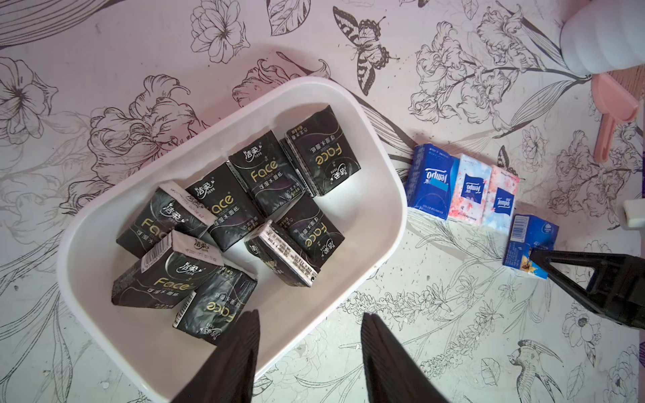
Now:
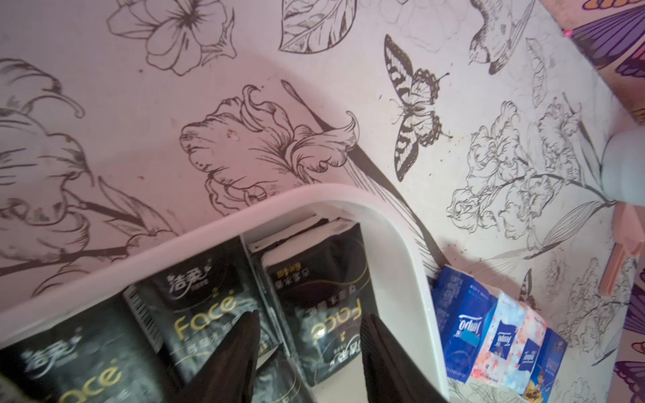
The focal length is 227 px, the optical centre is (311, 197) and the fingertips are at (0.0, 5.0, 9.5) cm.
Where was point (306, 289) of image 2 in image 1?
[307, 137]
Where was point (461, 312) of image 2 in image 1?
[426, 167]
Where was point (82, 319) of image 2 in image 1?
[213, 173]
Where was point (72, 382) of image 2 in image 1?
[214, 201]
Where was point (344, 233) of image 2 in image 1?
[322, 110]
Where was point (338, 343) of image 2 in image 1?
[332, 167]
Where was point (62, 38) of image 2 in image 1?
[175, 60]
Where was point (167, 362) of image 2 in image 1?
[251, 198]
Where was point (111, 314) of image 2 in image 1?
[224, 171]
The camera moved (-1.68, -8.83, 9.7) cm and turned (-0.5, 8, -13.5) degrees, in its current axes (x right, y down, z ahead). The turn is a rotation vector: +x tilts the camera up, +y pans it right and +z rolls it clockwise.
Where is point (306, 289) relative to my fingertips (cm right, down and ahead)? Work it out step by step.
In image 1: (307, 137)
Lens distortion: small, but non-square pixels can throw off triangulation
Estimated depth ≈ 9.6 cm
Right of the camera ≈ -0.2 cm
Down from the camera ≈ 3.6 cm
Offset = (right, down, depth) - fingertips = (-0.2, 3.6, 9.6) - (0.0, 5.0, 9.5) = (-0.2, -1.4, 0.1) cm
Between the fingers? maybe
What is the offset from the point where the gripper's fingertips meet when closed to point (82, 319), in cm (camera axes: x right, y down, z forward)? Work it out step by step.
In image 1: (213, 173)
Lens distortion: small
Corrected for the turn = (213, 173) rotated by (0.5, -8, 13.5) degrees = (182, 141)
Parallax in y = 141 - 319 = -178 px
Pixels from centre = 141 - 197 = -56 px
Depth = (focal length × move down - pixels from centre × move ahead) / parallax = (227 × (-8.83) - (-56) × 9.7) / (-178) = (-2004.41 - (-543.2)) / (-178) = -1461.21 / (-178) = 8.2 cm
Right of the camera ≈ -8.3 cm
Down from the camera ≈ 4.1 cm
Offset = (right, down, depth) - fingertips = (-8.3, 4.1, 8.2) - (0.0, 5.0, 9.5) = (-8.3, -0.9, -1.3) cm
Between the fingers? no
